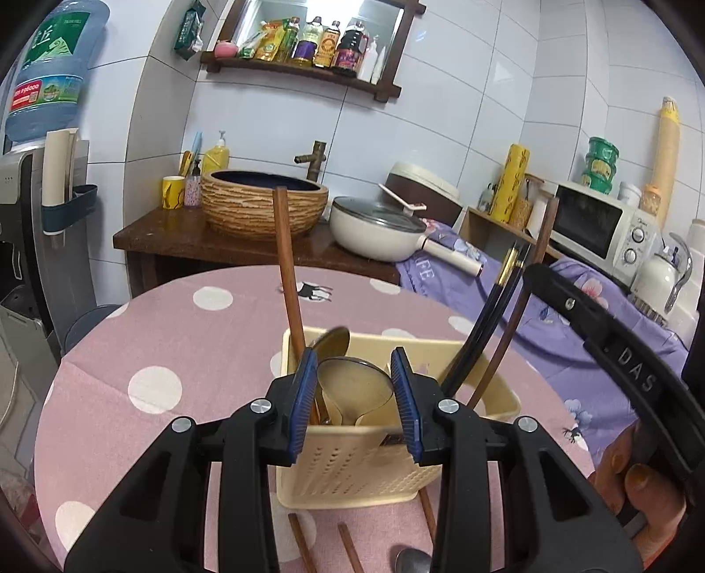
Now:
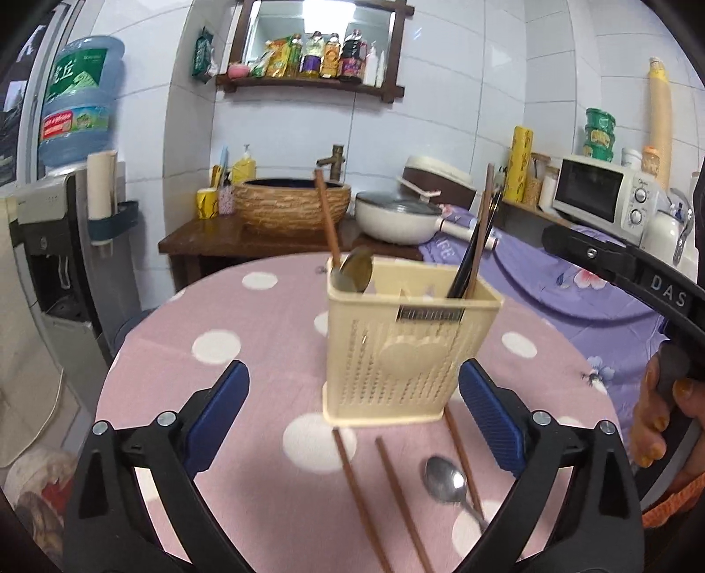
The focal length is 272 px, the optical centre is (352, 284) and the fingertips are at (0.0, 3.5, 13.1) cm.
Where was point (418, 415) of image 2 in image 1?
[388, 498]
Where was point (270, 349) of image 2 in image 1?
[216, 398]
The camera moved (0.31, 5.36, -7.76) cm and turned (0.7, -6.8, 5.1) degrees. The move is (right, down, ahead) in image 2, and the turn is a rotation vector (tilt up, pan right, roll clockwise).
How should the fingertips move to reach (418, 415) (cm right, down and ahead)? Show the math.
Same point in image 1: (388, 498)
Lens distortion: too large to triangulate
Estimated depth ≈ 26.0 cm
Right of the camera ≈ 7.0 cm
Down from the camera ≈ 13.9 cm
Offset = (right, down, depth) - fingertips = (7.0, 13.9, 26.0) - (0.0, 3.5, 13.1) = (7.0, 10.4, 12.9) cm
Would the fingertips close on that exact spot? no
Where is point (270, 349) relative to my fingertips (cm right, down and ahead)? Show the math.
Same point in image 1: (216, 398)
Lens distortion: too large to triangulate
Estimated depth ≈ 34.4 cm
Right of the camera ≈ -11.0 cm
Down from the camera ≈ 8.6 cm
Offset = (right, down, depth) - fingertips = (-11.0, 8.6, 34.4) - (0.0, 3.5, 13.1) = (-11.0, 5.1, 21.3) cm
Would the fingertips close on that exact spot? no
